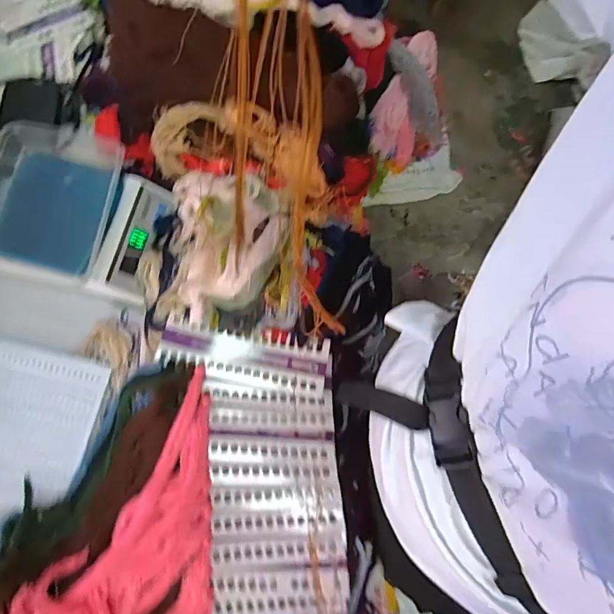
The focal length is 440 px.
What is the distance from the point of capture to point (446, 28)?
1.874 meters

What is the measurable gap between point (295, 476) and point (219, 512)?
10.9 centimetres

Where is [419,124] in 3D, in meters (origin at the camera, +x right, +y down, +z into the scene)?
(0.376, -0.617, 1.490)

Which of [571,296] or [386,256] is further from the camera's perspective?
[386,256]

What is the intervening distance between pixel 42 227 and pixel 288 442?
18.83 inches

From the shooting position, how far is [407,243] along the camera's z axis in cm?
147.2

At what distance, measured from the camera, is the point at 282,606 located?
1.856ft

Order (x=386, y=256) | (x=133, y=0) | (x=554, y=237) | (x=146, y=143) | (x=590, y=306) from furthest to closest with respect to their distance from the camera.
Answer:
(x=386, y=256)
(x=146, y=143)
(x=133, y=0)
(x=554, y=237)
(x=590, y=306)

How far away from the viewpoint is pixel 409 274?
146.5cm

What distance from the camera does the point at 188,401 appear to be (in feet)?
1.914

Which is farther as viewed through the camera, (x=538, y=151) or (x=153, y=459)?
(x=538, y=151)

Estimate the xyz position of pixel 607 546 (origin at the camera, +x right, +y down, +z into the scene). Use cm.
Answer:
(13.3, 10.6, 20.7)

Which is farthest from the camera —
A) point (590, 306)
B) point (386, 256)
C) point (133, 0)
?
point (386, 256)

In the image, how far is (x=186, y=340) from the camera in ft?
2.059

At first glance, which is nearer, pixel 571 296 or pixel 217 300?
pixel 571 296

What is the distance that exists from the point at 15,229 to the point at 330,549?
2.033 feet

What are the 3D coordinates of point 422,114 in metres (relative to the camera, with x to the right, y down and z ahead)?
(0.380, -0.645, 1.472)

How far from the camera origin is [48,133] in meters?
0.613

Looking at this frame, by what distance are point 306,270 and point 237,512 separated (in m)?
0.355

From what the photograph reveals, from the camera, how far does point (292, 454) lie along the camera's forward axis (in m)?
0.596

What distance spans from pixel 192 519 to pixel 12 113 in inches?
29.53

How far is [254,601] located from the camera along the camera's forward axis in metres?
0.563

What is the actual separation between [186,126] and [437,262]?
102.8 centimetres
